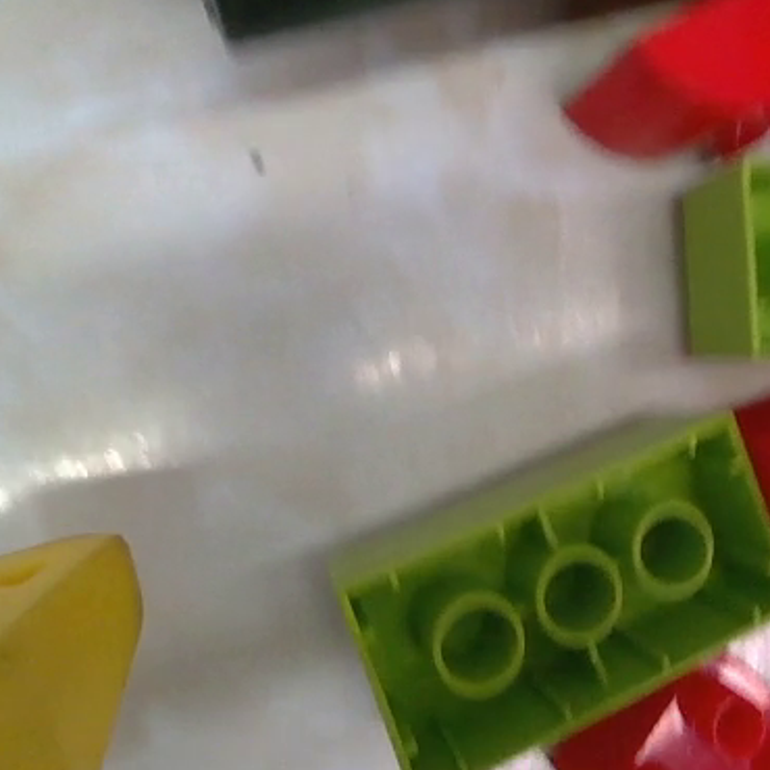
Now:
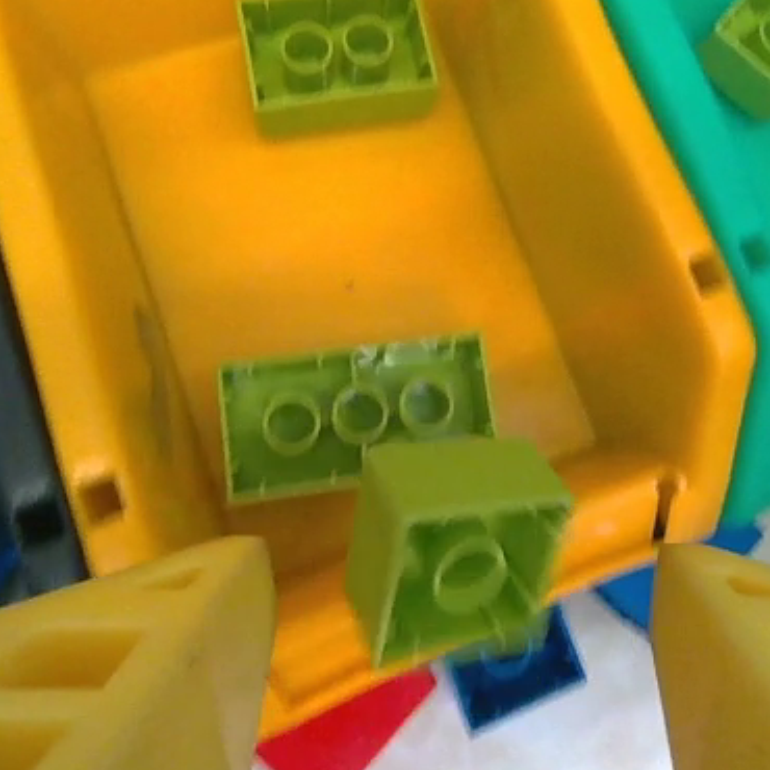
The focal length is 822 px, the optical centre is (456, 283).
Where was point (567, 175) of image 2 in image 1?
out of view
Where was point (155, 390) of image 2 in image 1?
out of view
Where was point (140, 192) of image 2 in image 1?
out of view
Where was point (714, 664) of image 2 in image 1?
on the gripper
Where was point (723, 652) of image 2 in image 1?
on the gripper
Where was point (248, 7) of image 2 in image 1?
out of view
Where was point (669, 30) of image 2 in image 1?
out of view
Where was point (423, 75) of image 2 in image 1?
out of view
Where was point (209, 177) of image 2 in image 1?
out of view
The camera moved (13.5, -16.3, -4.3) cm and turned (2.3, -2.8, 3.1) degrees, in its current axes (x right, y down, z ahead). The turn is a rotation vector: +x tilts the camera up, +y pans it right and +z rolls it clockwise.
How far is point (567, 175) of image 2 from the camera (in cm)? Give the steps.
Same point in image 1: out of view, so can't triangulate
Depth by eye ≈ 18.8 cm
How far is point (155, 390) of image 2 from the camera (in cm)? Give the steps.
Same point in image 1: out of view, so can't triangulate
Depth by eye ≈ 17.2 cm
